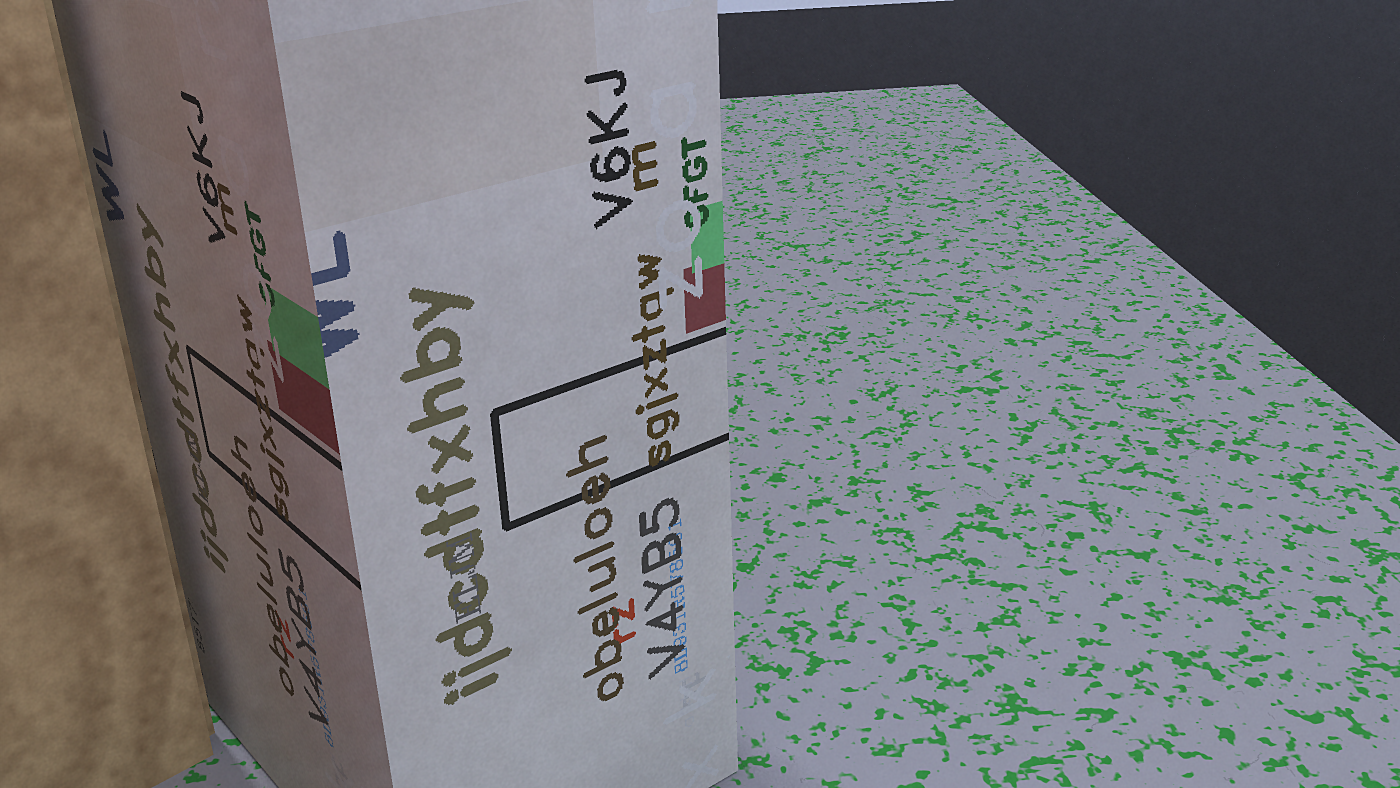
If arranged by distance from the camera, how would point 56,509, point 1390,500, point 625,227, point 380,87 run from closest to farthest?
point 380,87, point 625,227, point 56,509, point 1390,500

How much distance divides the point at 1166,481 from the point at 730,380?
0.417ft

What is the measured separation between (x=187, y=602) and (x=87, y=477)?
45mm

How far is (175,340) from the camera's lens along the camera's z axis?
23.2cm

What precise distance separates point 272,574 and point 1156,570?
19.5 centimetres

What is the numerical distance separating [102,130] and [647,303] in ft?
0.305

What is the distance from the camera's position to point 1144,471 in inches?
14.33

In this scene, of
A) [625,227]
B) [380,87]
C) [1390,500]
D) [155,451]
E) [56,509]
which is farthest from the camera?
[1390,500]

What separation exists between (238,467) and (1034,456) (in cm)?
21.7

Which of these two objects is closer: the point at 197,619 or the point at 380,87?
the point at 380,87

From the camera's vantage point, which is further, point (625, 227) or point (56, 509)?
point (56, 509)

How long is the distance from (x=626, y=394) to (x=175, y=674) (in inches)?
4.34

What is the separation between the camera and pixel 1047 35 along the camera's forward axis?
425.9cm

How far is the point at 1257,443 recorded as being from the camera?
1.232 feet

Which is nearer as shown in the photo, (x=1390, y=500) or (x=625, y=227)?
(x=625, y=227)

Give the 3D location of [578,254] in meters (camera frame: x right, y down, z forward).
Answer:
(-0.017, -0.020, 0.204)

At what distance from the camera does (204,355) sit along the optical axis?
22.2 centimetres

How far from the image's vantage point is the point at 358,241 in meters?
0.181

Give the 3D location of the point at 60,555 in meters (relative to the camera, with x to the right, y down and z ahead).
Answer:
(-0.108, 0.027, 0.241)

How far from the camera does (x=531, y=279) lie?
20.0cm

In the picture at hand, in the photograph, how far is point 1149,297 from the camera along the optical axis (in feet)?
1.537

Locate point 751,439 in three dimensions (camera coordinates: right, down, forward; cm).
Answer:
(1.4, 1.2, 38.7)

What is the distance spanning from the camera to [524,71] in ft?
0.618
